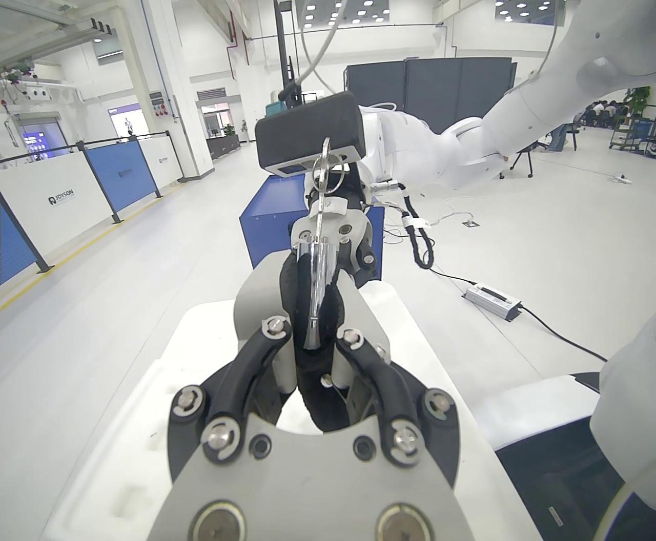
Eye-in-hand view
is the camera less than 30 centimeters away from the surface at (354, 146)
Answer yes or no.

Yes

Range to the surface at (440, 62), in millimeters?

About 2941 millimeters

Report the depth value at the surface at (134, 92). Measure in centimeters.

About 468.8 centimeters

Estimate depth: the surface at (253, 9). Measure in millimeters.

About 5461 millimeters

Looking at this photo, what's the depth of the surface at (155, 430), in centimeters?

About 38.3 centimeters

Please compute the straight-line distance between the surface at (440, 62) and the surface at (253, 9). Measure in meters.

About 5.420 meters

